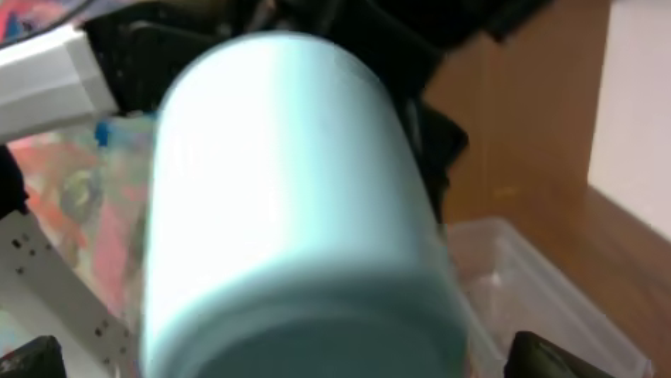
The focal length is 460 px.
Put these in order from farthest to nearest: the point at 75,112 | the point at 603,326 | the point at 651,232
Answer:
the point at 651,232, the point at 603,326, the point at 75,112

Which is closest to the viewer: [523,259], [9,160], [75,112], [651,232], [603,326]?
[75,112]

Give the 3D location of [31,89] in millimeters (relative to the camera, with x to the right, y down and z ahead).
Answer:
(-176, -58, 249)

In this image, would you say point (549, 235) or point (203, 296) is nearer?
point (203, 296)

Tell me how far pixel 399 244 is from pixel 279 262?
0.02m

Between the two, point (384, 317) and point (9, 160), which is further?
point (9, 160)

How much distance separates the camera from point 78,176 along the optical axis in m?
0.92

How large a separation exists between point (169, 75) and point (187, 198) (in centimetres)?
17.5

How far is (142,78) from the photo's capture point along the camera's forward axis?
23.6 cm

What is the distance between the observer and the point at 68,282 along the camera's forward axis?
38.8 cm

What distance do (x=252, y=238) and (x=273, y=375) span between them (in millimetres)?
23

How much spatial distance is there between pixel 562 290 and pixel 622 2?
55.3cm

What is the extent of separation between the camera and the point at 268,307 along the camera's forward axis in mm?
66

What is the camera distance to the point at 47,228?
96.8 centimetres

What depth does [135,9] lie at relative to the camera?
224mm

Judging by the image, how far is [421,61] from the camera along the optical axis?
0.593 feet

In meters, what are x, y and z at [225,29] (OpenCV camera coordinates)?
(-0.056, -0.081, 0.231)

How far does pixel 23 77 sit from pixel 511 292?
0.69 meters

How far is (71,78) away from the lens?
243mm

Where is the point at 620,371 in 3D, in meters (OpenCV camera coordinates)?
(0.289, 0.187, 0.494)

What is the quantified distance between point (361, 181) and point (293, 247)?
2.1 cm

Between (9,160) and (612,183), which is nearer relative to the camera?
(9,160)

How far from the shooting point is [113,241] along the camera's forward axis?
100.2 centimetres
